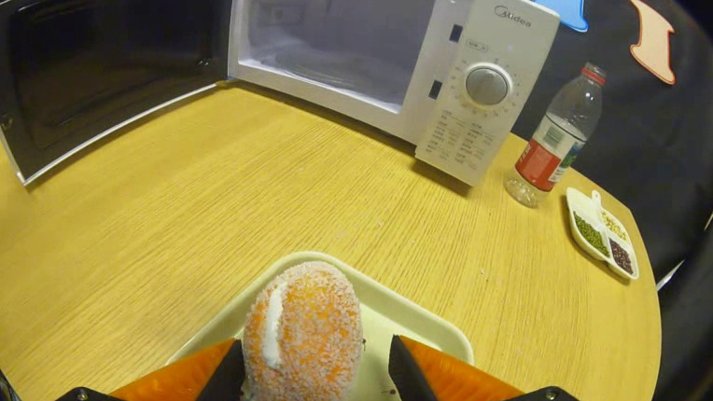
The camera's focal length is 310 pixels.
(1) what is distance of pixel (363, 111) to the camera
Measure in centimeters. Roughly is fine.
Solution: 35 cm, roughly.
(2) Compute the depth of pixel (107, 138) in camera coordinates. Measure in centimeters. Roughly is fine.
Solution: About 25 cm.
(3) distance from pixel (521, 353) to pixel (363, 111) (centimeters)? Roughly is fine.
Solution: Around 33 cm, point to point.
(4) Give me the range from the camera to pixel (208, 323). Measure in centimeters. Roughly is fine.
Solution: Around 15 cm.
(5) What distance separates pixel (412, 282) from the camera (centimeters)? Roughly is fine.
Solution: 21 cm or so.
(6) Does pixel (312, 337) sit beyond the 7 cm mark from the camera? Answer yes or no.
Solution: yes
